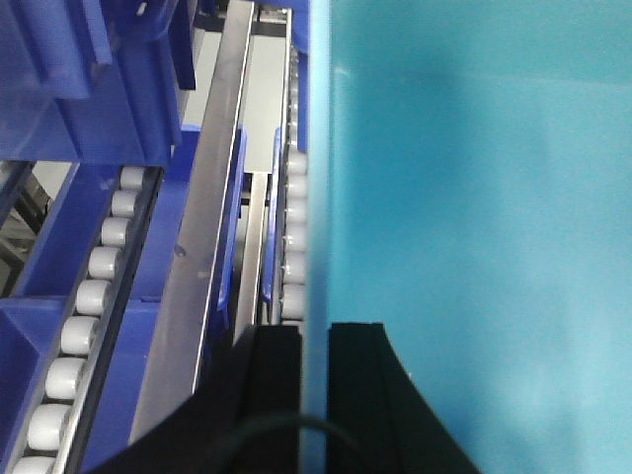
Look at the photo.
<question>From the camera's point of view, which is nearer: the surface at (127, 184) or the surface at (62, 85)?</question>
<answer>the surface at (62, 85)</answer>
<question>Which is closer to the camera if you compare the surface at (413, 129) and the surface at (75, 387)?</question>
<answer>the surface at (413, 129)</answer>
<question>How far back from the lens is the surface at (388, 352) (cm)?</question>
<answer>~9.9 centimeters</answer>
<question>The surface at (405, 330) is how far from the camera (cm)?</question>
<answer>~20.1 centimeters</answer>
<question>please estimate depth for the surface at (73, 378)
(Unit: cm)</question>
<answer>~37.0 centimeters</answer>
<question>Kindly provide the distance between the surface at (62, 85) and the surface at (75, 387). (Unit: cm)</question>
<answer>~21.9 centimeters</answer>
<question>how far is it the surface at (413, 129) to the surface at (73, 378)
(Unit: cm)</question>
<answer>~31.2 centimeters</answer>
